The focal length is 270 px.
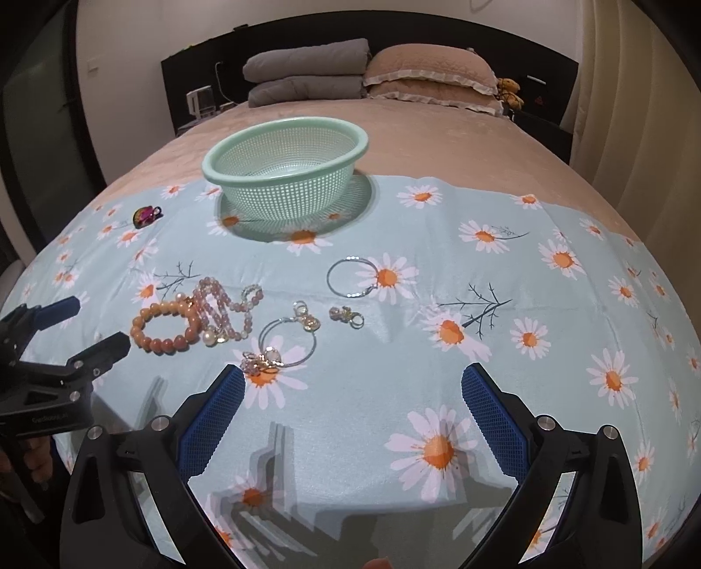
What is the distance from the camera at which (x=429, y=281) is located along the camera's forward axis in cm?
23.4

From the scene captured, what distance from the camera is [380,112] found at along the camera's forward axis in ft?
2.474

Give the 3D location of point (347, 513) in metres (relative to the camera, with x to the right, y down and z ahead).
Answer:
(-0.001, 0.125, 0.114)

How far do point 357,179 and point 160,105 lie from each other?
2.240 meters

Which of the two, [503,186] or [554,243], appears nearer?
[554,243]

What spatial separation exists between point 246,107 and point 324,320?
1.396 metres

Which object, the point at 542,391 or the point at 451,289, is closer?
the point at 542,391

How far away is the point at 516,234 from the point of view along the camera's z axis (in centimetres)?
27.4

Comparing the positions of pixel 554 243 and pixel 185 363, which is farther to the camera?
pixel 554 243

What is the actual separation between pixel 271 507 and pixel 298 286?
17.8cm

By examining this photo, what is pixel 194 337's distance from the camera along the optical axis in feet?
0.648

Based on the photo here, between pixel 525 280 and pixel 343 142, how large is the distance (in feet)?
0.959

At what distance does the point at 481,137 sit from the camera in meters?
0.583

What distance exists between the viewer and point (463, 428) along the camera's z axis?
5.74 inches

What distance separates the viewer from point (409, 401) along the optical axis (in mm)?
164

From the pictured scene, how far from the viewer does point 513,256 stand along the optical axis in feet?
0.813

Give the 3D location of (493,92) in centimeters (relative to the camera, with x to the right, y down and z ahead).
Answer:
(67.1, -93.0, 86.5)

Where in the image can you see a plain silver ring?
(353, 278)
